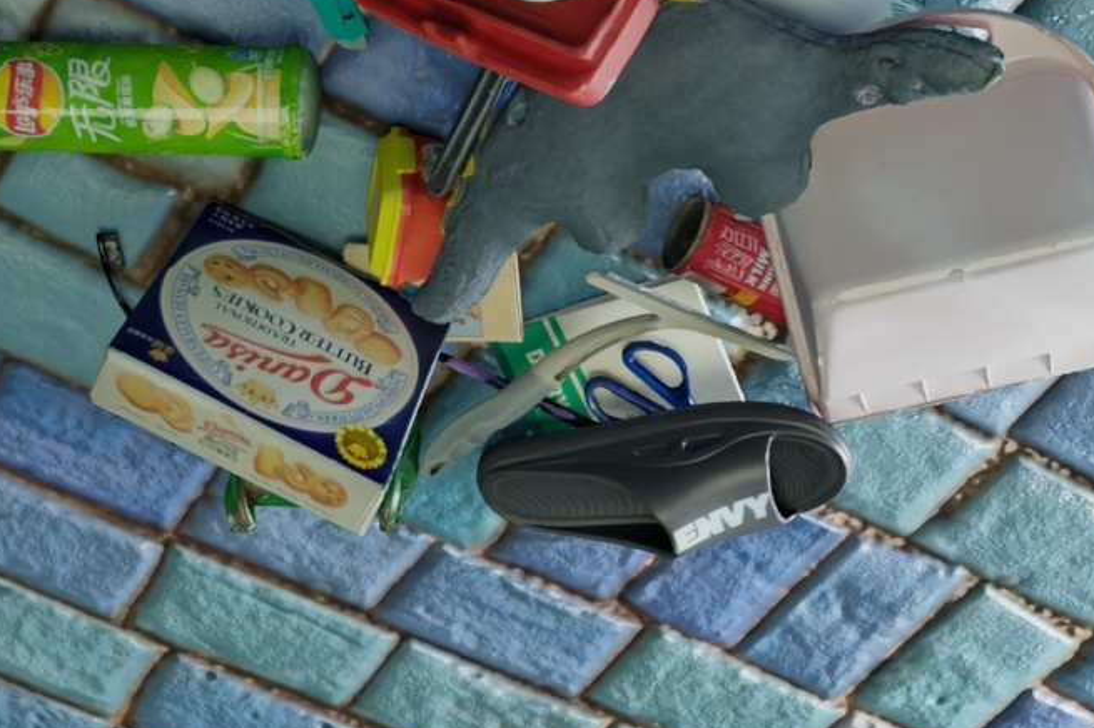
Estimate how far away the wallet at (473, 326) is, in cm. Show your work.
Edges: (344, 262), (520, 275)
Physical size ≈ 11.8 cm
Size in the image = √((520 - 344)² + (275 - 262)²) = 176 px
Focal length ≈ 1530 px
Distance = focal length × physical size / size in the image = 1530 × 11.8 / 176 = 102.6 cm
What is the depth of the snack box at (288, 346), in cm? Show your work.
Edges: (122, 303), (405, 455)
Physical size ≈ 19.8 cm
Size in the image = √((405 - 122)² + (455 - 303)²) = 321 px
Distance = focal length × physical size / size in the image = 1530 × 19.8 / 321 = 94.4 cm
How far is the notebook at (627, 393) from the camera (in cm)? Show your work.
Edges: (663, 280), (663, 554)
Physical size ≈ 19.3 cm
Size in the image = 554 - 280 = 274 px
Distance = focal length × physical size / size in the image = 1530 × 19.3 / 274 = 107.8 cm
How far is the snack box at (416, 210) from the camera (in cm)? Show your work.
Edges: (425, 136), (393, 288)
Physical size ≈ 9.7 cm
Size in the image = √((425 - 393)² + (288 - 136)²) = 155 px
Distance = focal length × physical size / size in the image = 1530 × 9.7 / 155 = 95.7 cm
